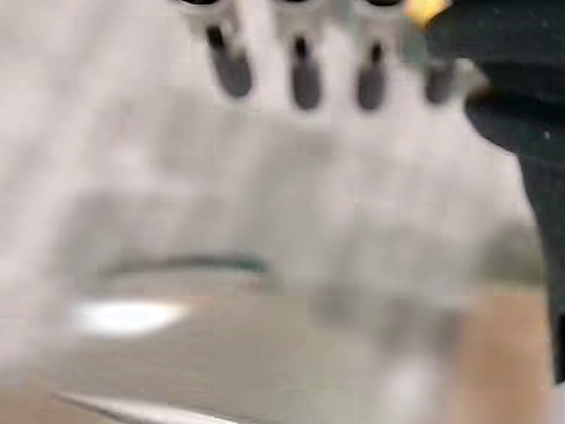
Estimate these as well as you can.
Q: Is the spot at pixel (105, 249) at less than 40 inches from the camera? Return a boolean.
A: true
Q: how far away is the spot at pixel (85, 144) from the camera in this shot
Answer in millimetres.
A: Approximately 502 millimetres.
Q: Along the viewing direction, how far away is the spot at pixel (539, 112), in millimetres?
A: Somewhere near 63 millimetres.
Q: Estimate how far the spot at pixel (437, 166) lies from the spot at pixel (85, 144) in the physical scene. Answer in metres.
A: Best guess: 0.445 metres.
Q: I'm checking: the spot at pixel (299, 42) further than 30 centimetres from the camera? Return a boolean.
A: false
